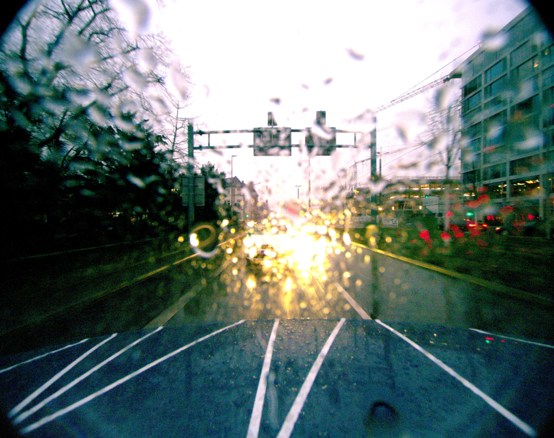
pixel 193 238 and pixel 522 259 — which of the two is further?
pixel 193 238

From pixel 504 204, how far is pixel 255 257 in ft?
148

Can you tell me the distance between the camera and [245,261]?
22.1 ft

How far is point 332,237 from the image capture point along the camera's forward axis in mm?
15773

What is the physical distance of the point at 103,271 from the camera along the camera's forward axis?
5.20m

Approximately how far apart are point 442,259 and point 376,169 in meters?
6.57

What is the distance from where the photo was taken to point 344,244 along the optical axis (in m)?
12.0

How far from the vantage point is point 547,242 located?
37.5 feet

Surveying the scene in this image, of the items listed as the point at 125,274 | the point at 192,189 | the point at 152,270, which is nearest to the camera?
the point at 125,274

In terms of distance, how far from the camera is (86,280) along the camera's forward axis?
15.5 ft

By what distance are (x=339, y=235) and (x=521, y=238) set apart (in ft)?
41.0

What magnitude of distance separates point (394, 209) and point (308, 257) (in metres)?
79.8

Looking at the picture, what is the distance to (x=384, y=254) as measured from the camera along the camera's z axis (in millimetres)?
8069

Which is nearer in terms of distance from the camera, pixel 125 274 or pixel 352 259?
pixel 125 274

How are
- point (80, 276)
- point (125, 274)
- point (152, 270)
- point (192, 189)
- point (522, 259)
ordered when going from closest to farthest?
1. point (80, 276)
2. point (125, 274)
3. point (152, 270)
4. point (522, 259)
5. point (192, 189)

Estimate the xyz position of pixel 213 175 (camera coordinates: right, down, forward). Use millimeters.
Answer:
(-6873, -4812, 20699)

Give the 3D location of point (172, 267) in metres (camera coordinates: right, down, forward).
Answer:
(-3.71, 1.62, 6.83)

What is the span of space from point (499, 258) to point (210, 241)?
14.1m

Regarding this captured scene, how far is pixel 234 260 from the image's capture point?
800 cm

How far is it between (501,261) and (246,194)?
2357 inches

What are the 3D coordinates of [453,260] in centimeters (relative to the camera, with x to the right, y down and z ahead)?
(588, 133, 652)

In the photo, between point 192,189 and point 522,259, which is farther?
point 192,189

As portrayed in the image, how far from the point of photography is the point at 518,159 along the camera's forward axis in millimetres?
32095
